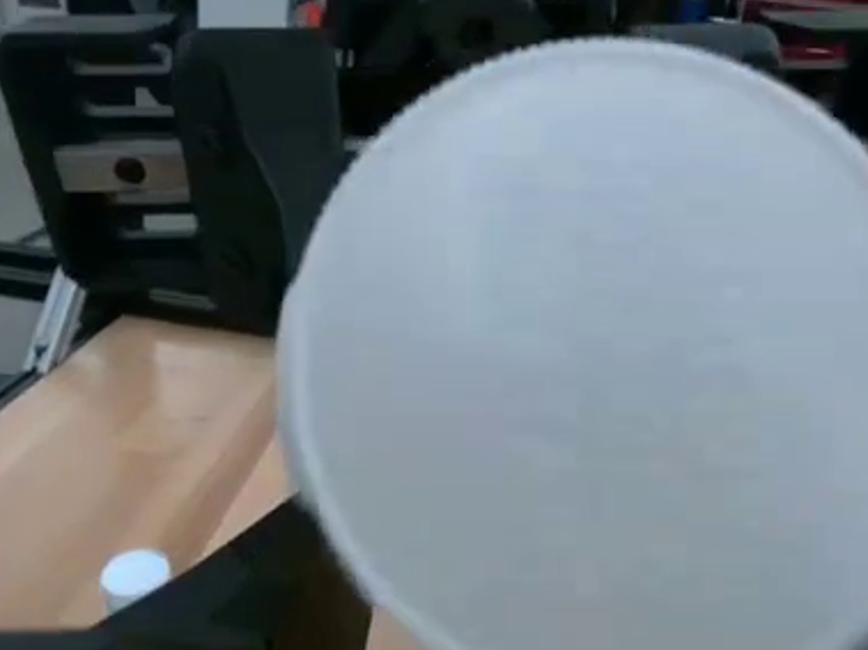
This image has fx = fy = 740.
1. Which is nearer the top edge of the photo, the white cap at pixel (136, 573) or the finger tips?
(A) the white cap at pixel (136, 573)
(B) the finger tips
B
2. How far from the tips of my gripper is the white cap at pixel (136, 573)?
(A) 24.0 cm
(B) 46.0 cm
A
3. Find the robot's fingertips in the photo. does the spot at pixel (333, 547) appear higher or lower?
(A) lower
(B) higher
A
